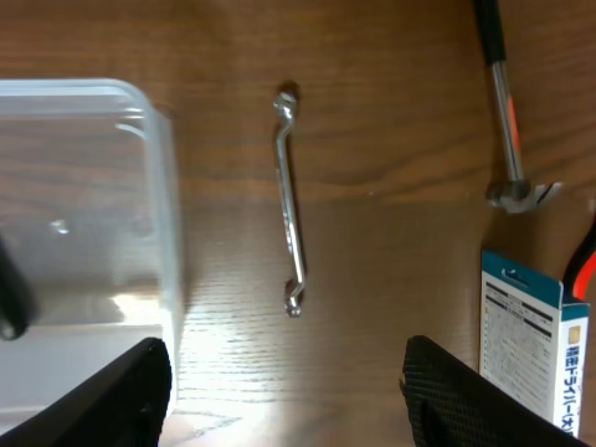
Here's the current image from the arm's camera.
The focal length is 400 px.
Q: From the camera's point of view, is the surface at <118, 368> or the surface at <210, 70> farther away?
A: the surface at <210, 70>
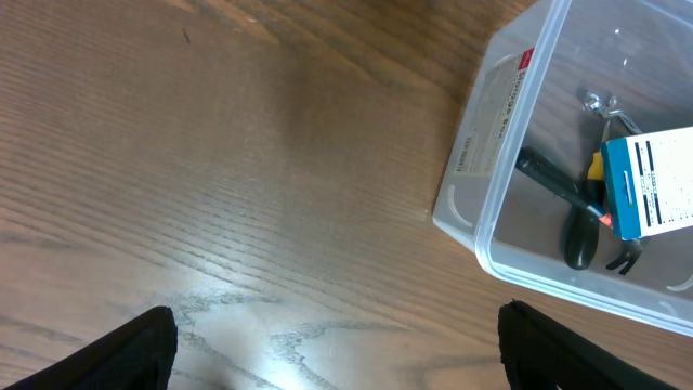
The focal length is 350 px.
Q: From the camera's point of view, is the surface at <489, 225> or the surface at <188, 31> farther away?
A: the surface at <188, 31>
